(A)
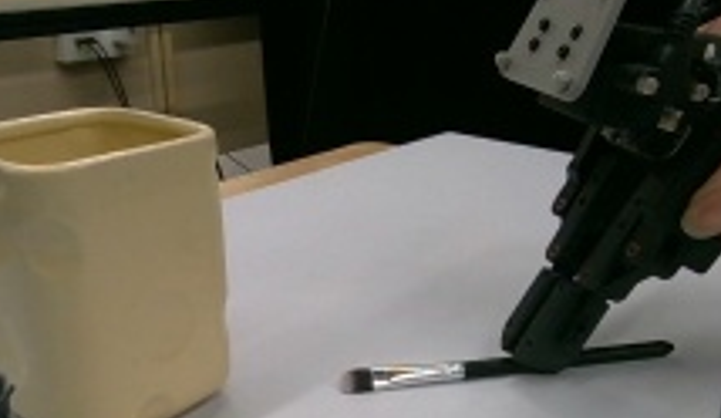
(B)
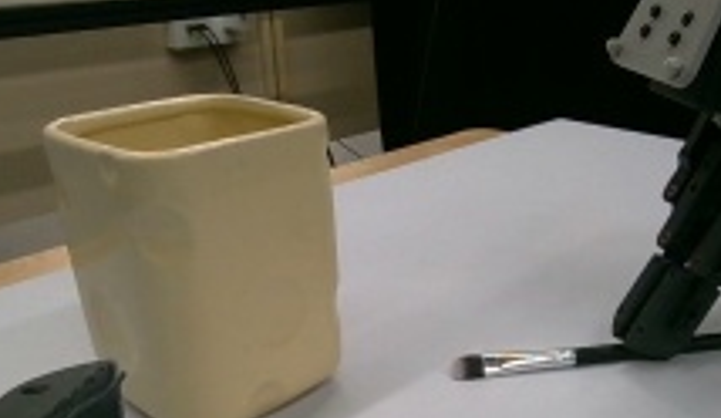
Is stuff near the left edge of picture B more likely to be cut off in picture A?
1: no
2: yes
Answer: 2
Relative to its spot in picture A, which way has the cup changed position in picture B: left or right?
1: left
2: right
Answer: 2
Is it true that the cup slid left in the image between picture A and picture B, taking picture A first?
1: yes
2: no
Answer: 2
